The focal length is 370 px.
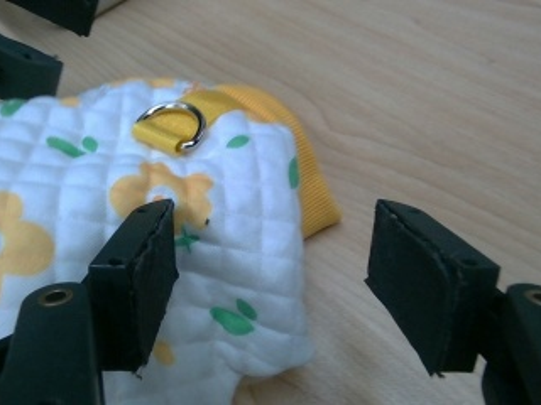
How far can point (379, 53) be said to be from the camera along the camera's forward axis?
0.756ft

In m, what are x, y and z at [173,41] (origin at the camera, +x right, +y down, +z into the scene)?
(-0.071, -0.118, 0.262)

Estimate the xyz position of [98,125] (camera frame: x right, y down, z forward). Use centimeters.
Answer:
(-5.6, -2.5, 11.4)

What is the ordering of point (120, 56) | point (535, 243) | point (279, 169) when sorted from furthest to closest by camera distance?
point (120, 56), point (535, 243), point (279, 169)

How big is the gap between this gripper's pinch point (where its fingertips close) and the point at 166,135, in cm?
4.4

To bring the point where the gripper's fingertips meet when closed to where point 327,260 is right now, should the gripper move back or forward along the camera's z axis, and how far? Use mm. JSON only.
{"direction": "forward", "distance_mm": 46}

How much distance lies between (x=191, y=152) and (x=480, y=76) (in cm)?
17.9

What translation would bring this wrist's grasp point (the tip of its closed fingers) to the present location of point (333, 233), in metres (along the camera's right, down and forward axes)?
(0.028, 0.005, 0.053)

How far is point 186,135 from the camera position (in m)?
0.115

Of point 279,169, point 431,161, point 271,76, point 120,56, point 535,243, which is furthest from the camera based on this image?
point 120,56

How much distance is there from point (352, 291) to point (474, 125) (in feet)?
0.359

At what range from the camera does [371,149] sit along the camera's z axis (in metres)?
0.190

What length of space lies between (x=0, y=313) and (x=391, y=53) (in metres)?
0.233

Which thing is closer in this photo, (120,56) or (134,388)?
(134,388)

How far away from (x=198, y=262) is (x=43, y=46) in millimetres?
278

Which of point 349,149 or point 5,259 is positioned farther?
point 349,149

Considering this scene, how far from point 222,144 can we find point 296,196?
0.029m

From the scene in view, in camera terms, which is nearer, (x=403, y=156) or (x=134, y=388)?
(x=134, y=388)

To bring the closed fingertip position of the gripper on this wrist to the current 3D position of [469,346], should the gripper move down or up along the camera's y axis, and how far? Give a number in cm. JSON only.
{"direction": "down", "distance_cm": 1.9}

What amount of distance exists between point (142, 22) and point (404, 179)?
0.766 feet

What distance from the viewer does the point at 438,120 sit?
0.196 metres

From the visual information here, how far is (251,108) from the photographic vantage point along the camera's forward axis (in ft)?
0.475

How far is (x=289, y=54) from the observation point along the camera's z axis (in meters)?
0.238

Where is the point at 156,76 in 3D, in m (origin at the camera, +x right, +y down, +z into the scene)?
(-0.077, -0.085, 0.241)

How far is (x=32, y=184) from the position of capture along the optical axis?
0.295 feet

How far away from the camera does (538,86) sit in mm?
202

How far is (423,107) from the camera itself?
7.97 inches
